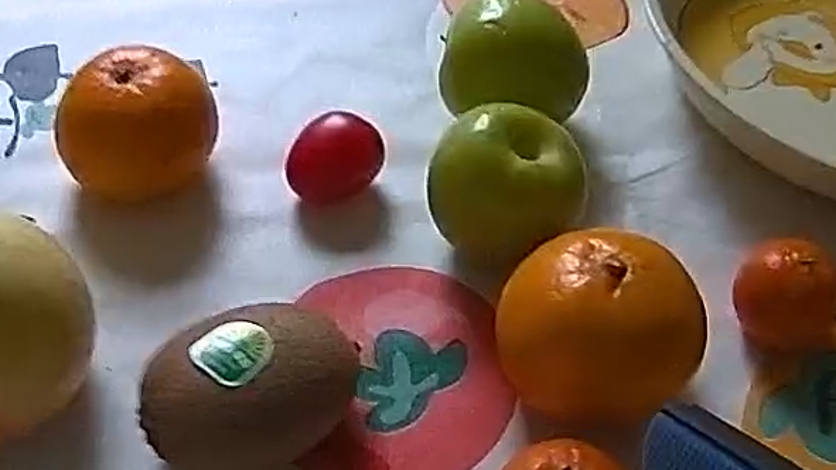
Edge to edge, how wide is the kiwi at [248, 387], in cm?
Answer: Roughly 6.4 cm.
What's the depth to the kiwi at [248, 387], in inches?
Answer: Roughly 10.9 in.
